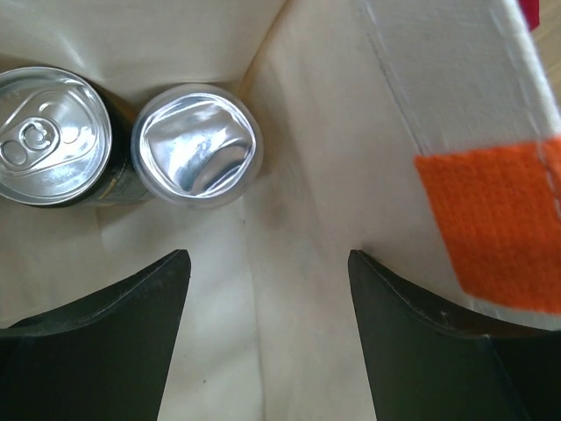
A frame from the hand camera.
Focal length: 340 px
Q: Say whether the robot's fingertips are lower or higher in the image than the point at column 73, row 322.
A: In the image, the robot's fingertips appear higher than the point at column 73, row 322.
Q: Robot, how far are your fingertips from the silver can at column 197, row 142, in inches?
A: It's 2.3 inches.
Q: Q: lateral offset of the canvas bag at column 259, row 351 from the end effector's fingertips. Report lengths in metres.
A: 0.014 metres left, approximately.
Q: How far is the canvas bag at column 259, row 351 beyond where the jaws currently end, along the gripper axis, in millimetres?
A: I'd say 20 millimetres.
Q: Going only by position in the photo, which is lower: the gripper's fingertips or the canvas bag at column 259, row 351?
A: The canvas bag at column 259, row 351 is lower in the photo.
